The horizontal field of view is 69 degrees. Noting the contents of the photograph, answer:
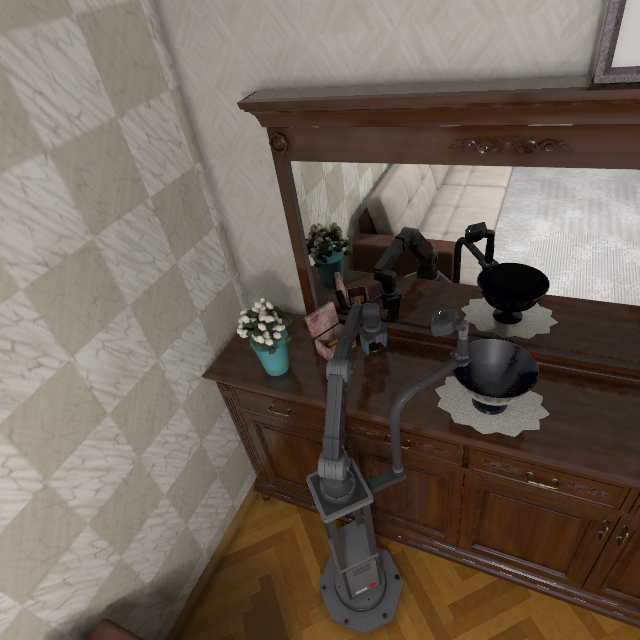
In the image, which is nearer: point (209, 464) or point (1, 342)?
point (1, 342)

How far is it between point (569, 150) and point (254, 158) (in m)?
1.05

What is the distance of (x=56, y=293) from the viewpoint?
1.36 m

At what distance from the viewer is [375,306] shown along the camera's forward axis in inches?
68.58

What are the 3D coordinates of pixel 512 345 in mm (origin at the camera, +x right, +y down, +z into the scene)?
(662, 88, 1591)

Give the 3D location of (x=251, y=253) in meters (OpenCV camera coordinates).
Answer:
(-0.307, -0.298, 2.075)

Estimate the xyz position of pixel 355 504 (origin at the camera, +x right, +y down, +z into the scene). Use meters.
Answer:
(0.122, 0.634, 1.591)

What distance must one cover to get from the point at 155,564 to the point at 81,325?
114.7 centimetres

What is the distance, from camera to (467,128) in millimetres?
1299

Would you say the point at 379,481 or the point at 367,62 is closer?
the point at 367,62

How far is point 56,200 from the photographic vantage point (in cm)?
131.3

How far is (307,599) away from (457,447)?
3.959 ft

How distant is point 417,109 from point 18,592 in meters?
1.84

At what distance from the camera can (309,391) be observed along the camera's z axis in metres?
1.80

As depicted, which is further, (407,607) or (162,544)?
(407,607)

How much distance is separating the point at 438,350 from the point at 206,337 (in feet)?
3.27

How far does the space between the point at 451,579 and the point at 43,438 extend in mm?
1875

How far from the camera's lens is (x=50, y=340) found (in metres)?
1.36

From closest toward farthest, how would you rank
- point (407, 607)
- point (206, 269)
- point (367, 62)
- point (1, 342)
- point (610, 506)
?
point (1, 342) < point (367, 62) < point (610, 506) < point (206, 269) < point (407, 607)

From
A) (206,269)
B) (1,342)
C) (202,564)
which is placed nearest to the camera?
(1,342)

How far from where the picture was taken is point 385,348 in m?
1.92

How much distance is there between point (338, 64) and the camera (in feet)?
4.59

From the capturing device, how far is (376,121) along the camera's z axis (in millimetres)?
1377
